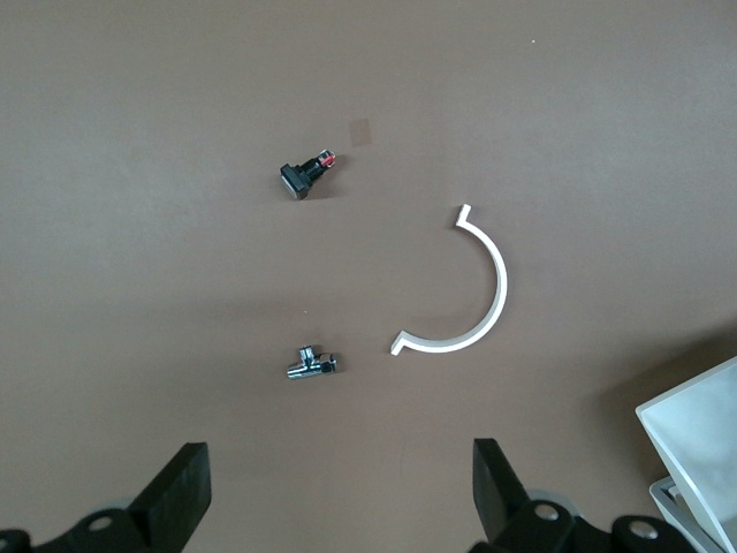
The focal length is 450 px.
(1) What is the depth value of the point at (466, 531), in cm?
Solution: 57.5 cm
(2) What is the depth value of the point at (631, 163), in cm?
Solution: 49.8 cm
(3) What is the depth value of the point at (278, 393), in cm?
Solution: 56.9 cm
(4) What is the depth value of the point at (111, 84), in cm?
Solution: 53.3 cm
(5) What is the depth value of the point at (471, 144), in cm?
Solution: 50.9 cm
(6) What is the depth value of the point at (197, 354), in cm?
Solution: 57.1 cm
